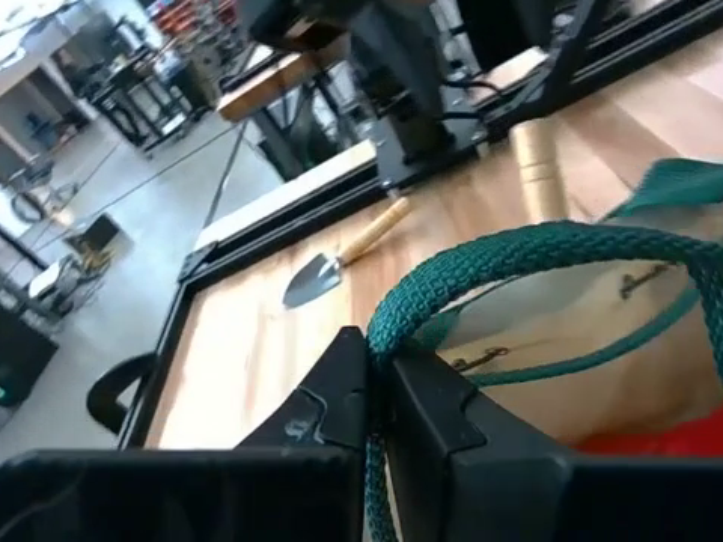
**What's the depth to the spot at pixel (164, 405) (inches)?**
21

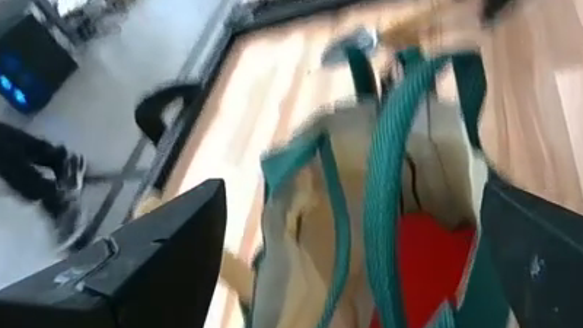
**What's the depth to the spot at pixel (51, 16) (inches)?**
151

